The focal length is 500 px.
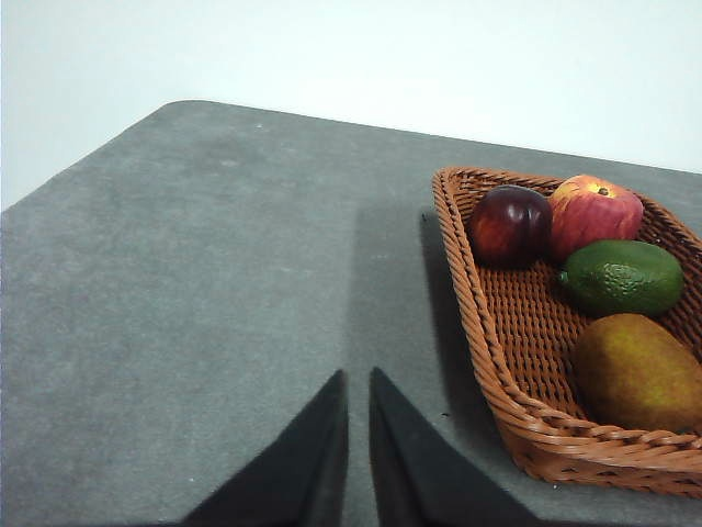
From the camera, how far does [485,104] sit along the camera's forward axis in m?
0.692

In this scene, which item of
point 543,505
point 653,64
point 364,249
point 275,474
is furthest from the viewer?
point 653,64

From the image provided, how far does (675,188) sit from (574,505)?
57.2cm

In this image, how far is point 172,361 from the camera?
279mm

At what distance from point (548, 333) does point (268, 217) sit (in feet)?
0.810

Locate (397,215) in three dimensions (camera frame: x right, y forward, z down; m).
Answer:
(0.037, 0.476, -0.046)

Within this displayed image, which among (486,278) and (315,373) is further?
(486,278)

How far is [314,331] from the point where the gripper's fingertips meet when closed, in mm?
197

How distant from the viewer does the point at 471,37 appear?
0.645 m

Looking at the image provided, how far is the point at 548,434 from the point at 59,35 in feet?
2.440

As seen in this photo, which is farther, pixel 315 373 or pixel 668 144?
pixel 668 144

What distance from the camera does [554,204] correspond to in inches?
15.32

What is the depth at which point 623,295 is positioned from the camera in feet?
1.085

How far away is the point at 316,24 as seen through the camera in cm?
64.0

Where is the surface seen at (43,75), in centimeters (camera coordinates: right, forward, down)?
(-42.8, 67.6, -25.6)

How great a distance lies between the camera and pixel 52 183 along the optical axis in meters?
0.435

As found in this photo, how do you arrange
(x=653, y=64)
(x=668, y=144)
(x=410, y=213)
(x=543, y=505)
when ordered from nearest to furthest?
1. (x=543, y=505)
2. (x=410, y=213)
3. (x=653, y=64)
4. (x=668, y=144)

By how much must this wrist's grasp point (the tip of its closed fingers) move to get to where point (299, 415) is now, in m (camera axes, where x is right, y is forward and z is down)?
(-0.013, -0.025, 0.000)

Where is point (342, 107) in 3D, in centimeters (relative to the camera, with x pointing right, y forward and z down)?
(-2.3, 69.8, -22.0)

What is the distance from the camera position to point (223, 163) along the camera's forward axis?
1.728 ft

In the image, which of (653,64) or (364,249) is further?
(653,64)

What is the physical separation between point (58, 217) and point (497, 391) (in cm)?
35.4

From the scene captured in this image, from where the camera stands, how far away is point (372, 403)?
10.8cm

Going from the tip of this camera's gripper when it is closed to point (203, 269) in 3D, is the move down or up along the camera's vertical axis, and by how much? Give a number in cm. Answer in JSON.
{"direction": "up", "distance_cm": 2.6}

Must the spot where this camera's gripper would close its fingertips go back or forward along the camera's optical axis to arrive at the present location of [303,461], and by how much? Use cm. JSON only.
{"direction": "back", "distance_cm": 4.2}

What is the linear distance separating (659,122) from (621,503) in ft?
2.058

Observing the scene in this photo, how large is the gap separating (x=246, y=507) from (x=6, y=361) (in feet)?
0.843
